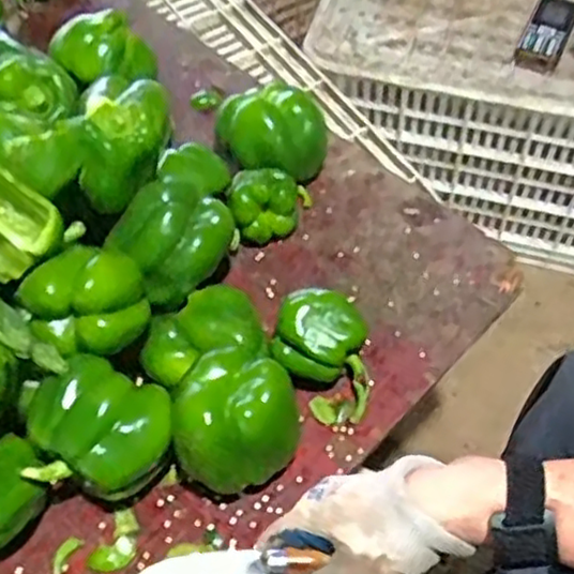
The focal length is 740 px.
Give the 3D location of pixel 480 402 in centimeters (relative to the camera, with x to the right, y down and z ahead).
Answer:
(25.6, 15.2, 95.1)

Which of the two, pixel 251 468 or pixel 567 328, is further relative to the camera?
pixel 567 328

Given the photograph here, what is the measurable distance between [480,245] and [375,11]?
44.8 cm

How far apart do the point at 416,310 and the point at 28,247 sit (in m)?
0.302

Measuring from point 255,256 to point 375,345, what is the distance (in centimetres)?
13.8

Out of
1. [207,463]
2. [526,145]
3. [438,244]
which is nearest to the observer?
[207,463]

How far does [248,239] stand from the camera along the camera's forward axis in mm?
670

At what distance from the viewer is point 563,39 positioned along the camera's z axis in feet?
2.968

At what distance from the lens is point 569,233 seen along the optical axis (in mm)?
1004

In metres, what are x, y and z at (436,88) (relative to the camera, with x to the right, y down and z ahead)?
(0.178, -0.230, 0.900)

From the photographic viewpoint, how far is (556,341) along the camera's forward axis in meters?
1.016

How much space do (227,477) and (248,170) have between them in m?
0.284

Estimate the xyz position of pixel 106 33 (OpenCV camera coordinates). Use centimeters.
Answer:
(-16.2, -22.7, 73.8)

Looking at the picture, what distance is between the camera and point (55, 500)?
562 mm

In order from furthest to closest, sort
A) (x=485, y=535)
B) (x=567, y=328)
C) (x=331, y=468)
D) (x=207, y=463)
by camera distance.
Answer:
(x=567, y=328)
(x=331, y=468)
(x=207, y=463)
(x=485, y=535)

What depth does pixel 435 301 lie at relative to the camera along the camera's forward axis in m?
0.630

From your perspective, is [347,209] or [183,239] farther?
[347,209]

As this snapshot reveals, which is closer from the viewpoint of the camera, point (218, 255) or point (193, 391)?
point (193, 391)

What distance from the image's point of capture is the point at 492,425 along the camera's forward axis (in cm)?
92.0

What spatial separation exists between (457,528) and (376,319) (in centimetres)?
25.6

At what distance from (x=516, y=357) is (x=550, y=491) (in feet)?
2.113

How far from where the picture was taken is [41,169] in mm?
564

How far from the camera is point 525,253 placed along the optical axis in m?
1.056
